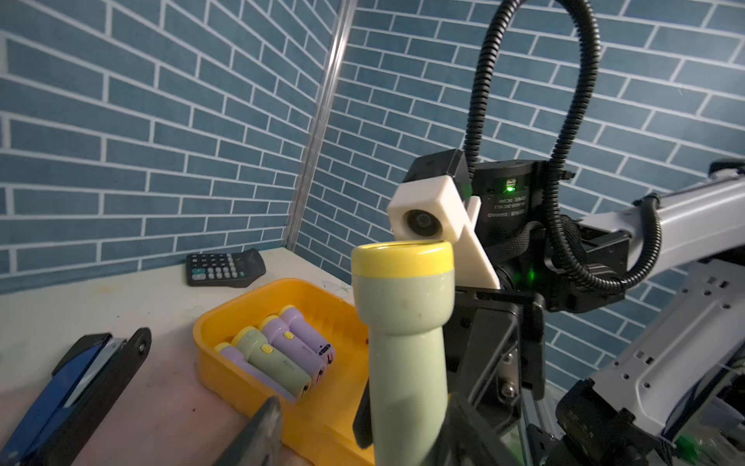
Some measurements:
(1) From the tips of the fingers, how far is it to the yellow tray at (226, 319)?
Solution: Straight-line range from the fingertips to the yellow tray at (226, 319): 33.4 cm.
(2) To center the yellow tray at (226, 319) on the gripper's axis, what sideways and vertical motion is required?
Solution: To line the gripper up with the yellow tray at (226, 319) in its own frame, it should move 19.2 cm to the left and 15.8 cm down.
